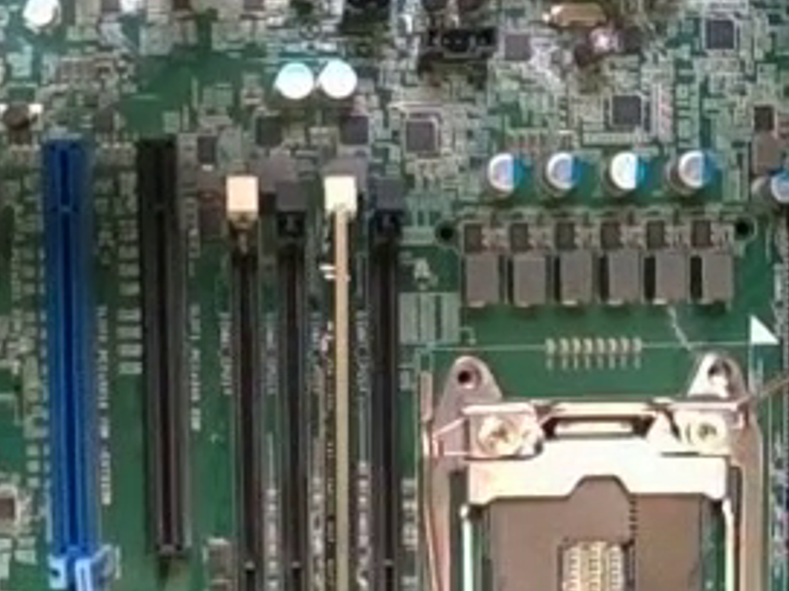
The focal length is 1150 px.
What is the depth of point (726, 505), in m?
0.254
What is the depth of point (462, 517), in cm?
25.4
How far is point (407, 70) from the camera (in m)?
0.254
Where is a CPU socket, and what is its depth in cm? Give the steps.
Position in the image: (601, 577)
Edges: (434, 582), (765, 578)
Size in the image = √((765 − 434)² + (582 − 578)²) = 331 px
Actual size ≈ 7.5 cm
Depth = focal length × actual size ÷ size in the image = 1150 × 7.5 ÷ 331 = 26.1 cm
